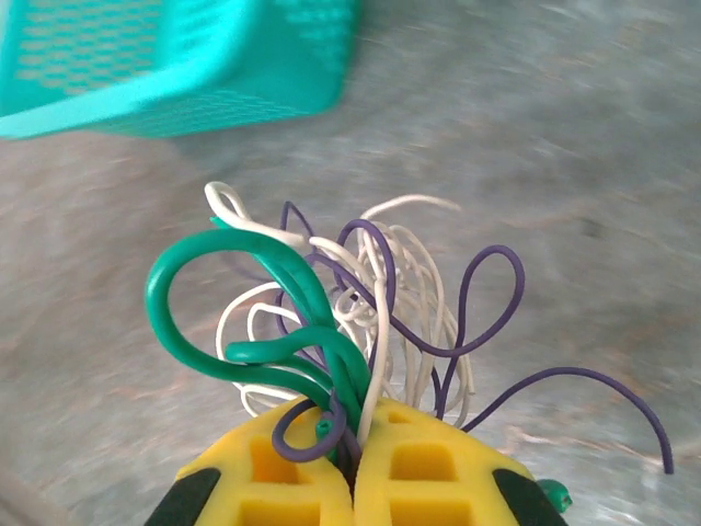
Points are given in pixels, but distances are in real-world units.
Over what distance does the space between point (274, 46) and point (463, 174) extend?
104 mm

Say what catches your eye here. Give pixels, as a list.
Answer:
- cables (351, 296)

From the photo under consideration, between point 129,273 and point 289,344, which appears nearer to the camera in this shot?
point 289,344

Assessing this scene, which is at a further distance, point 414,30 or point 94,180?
point 94,180

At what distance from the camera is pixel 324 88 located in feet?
0.769

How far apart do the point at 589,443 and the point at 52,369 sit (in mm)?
447

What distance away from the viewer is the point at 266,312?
263 millimetres

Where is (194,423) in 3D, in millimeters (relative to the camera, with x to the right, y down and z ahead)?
(-107, 110, 284)

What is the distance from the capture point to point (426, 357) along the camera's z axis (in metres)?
0.130

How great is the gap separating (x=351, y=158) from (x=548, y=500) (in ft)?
0.687

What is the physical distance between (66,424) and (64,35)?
0.319m

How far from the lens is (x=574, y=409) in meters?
0.167

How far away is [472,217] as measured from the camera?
0.657ft

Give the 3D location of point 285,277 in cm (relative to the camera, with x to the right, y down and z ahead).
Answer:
(-1.2, 0.3, 7.6)

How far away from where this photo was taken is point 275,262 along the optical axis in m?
0.074

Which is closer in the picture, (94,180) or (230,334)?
(230,334)

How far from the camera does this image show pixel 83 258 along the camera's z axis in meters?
0.396

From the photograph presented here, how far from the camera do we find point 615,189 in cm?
17.0
